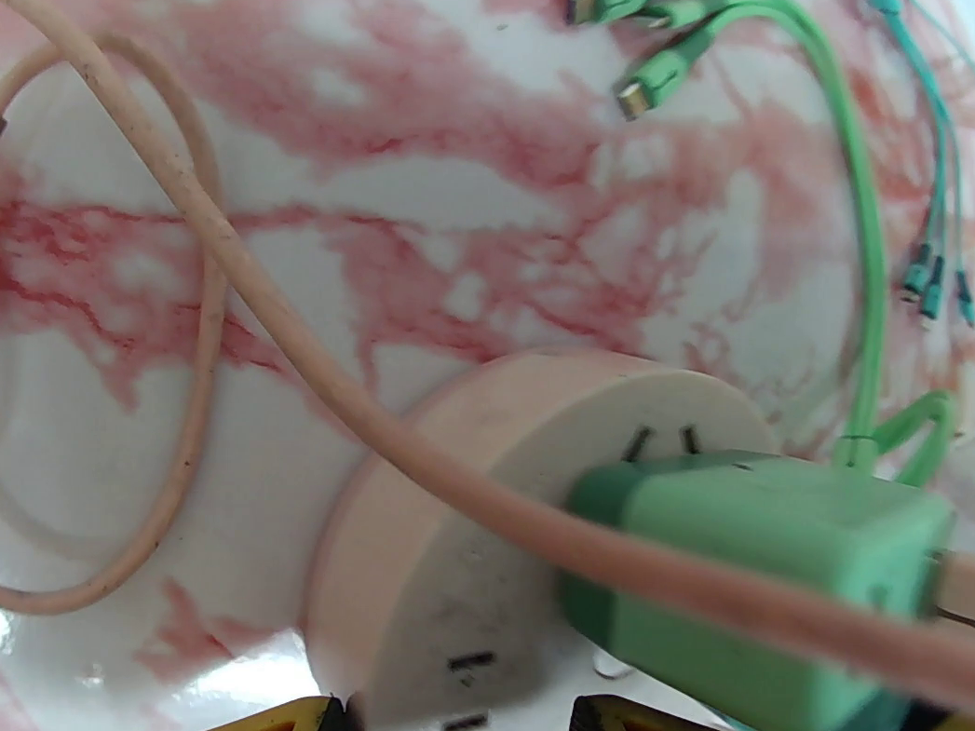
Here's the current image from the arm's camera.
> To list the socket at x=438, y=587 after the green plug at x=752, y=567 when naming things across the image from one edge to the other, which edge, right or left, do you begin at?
right
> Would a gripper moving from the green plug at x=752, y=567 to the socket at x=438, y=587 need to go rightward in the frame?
no
